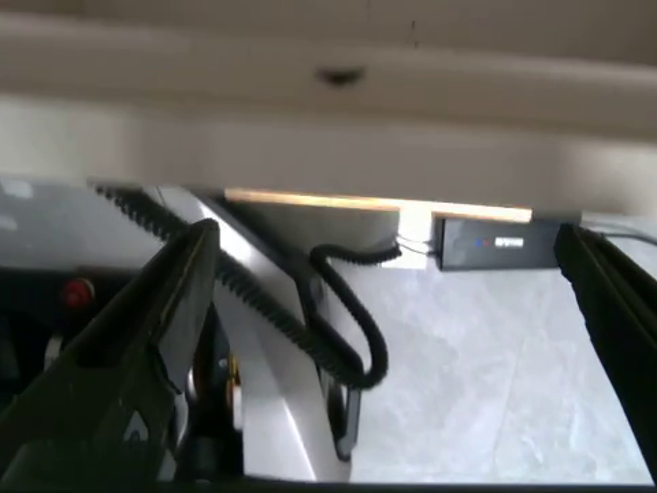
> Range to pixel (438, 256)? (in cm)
69.0
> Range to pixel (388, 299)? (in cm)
74.5
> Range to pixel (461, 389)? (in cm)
82.1
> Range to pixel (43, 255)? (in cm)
45.5
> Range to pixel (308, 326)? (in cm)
48.3
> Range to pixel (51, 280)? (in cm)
46.2
